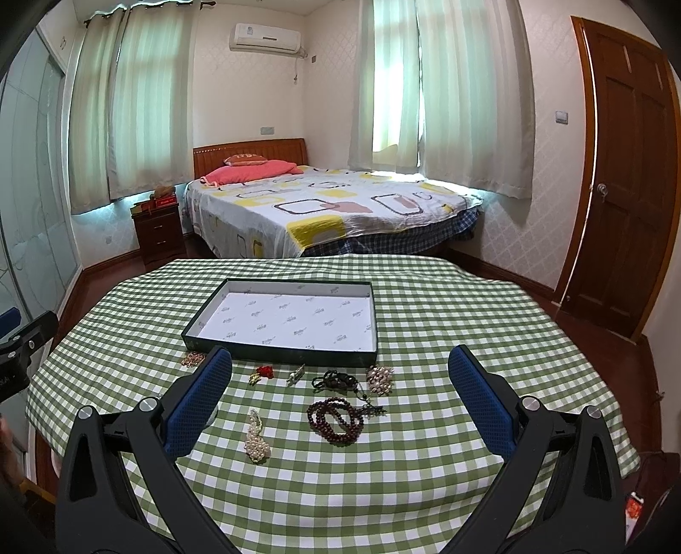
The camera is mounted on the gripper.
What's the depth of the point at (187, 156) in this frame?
Approx. 2.05 metres

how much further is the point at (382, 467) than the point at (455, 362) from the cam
Approx. 0.13 metres

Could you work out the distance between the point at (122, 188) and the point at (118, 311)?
Approx. 2.09 metres

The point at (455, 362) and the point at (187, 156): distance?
Approx. 2.75 metres

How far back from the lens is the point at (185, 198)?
Approx. 2.15 metres

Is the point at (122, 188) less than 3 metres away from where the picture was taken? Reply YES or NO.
YES

